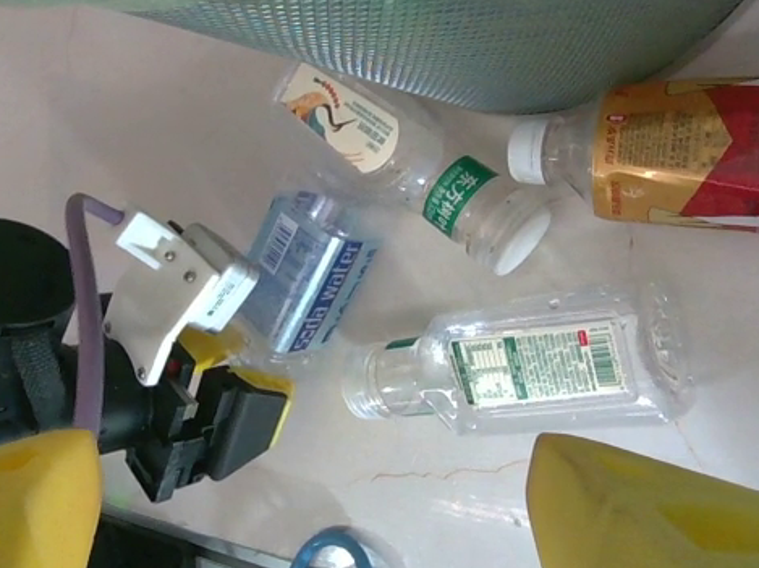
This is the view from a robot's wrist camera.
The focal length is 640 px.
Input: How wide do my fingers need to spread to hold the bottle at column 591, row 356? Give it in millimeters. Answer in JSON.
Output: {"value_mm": 55}
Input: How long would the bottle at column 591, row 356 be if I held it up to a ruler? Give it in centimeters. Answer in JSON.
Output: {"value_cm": 16.0}
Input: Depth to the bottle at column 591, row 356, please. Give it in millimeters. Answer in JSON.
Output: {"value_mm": 247}
